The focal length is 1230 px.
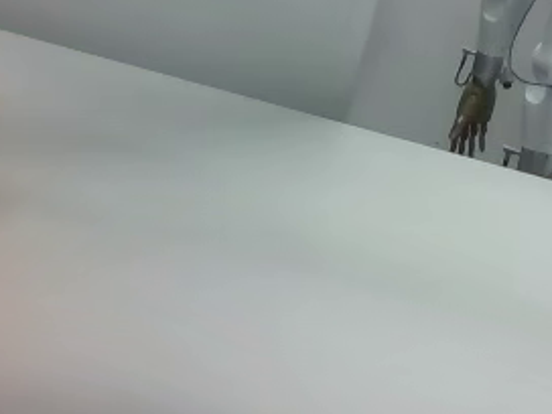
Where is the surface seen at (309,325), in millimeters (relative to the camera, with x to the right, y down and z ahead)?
(14, 51, 533)

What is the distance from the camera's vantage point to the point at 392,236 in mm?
649

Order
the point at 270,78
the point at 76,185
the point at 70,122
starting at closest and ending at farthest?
1. the point at 76,185
2. the point at 70,122
3. the point at 270,78

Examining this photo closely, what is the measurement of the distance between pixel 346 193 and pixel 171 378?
0.251 meters

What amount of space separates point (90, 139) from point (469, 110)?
1.948m

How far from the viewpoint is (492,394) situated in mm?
518

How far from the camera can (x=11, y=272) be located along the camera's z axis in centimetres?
51.0

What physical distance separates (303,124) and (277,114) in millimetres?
21

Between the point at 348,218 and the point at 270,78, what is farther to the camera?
the point at 270,78

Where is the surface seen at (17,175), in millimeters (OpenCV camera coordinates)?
(-127, -15, 604)

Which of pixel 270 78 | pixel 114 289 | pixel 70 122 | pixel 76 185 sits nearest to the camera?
pixel 114 289

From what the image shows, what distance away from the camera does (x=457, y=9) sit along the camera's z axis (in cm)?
268.2

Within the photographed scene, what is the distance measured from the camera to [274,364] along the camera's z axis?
0.495 meters

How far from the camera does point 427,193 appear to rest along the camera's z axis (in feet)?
2.384

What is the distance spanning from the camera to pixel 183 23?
2.746 feet

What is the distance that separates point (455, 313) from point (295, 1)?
1.036 ft

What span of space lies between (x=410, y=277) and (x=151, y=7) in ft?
1.057

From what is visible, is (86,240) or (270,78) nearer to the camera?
(86,240)

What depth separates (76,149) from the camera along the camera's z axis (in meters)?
0.655

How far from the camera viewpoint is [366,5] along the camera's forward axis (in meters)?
0.821

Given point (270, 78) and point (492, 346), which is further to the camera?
point (270, 78)

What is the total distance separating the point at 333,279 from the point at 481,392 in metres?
0.097

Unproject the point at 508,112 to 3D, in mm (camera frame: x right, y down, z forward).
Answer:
(415, -169, 2213)
